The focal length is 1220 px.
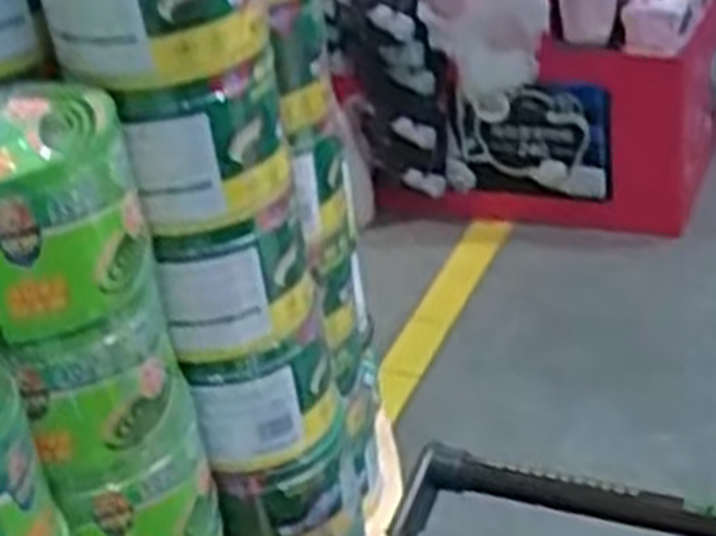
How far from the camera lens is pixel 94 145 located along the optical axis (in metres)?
0.671

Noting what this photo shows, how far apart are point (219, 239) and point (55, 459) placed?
0.597 feet

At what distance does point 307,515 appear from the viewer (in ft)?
3.147

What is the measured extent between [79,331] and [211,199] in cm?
13.2

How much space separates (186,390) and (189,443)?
0.127 feet

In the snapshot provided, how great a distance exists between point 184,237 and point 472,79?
2.209 meters

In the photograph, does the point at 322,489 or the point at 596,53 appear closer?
the point at 322,489

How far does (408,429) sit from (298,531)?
1.722 metres

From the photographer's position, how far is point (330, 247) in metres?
1.018

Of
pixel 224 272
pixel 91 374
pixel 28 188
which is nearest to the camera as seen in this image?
pixel 28 188

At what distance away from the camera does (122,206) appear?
695 millimetres

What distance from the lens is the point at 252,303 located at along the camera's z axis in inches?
33.66

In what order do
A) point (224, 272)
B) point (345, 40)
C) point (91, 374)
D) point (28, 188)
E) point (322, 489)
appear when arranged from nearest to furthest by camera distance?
point (28, 188), point (91, 374), point (224, 272), point (322, 489), point (345, 40)

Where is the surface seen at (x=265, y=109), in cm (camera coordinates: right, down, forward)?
(-5.9, -10.2, 79.2)

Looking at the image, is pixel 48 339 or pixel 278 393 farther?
pixel 278 393

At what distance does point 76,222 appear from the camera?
674 millimetres

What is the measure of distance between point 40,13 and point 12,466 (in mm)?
287

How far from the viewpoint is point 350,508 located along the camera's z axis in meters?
1.008

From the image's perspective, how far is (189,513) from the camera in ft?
2.691

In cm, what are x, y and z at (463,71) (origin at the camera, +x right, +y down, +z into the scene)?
(25.2, -46.5, 290.8)

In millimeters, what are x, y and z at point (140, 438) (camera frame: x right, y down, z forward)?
(-138, 108, 778)

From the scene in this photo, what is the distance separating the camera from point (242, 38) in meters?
0.748

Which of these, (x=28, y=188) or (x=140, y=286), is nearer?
(x=28, y=188)
